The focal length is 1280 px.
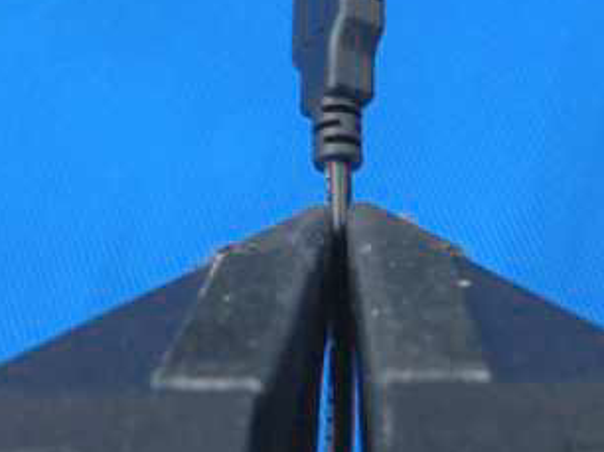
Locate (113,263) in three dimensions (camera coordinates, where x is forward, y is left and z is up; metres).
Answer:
(0.248, 0.036, -0.007)

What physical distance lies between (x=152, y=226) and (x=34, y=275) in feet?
0.079

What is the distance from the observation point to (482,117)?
10.32 inches

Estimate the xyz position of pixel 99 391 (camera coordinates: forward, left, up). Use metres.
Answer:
(0.094, 0.015, -0.012)

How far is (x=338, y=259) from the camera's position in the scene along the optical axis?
14.3cm

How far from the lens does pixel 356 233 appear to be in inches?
5.40

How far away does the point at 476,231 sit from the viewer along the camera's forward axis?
252 mm

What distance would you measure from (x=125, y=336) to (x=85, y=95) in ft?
0.533

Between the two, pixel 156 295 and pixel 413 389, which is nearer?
pixel 413 389

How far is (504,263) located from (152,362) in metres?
0.159

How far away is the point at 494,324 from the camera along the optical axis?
0.350 feet

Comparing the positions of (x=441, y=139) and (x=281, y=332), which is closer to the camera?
(x=281, y=332)

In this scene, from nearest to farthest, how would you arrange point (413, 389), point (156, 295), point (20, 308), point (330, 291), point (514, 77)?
1. point (413, 389)
2. point (156, 295)
3. point (330, 291)
4. point (20, 308)
5. point (514, 77)

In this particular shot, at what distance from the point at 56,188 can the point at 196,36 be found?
0.144 feet

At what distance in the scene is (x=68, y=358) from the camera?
3.94 inches

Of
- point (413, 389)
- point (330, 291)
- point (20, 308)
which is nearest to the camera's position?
point (413, 389)

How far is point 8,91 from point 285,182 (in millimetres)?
59

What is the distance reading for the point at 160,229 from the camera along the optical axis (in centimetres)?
25.1

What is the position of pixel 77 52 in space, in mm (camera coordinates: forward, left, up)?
(265, 46, 36)

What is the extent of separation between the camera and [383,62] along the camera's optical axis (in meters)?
0.266

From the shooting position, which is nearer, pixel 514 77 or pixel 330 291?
pixel 330 291

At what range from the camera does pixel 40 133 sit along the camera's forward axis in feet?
0.846
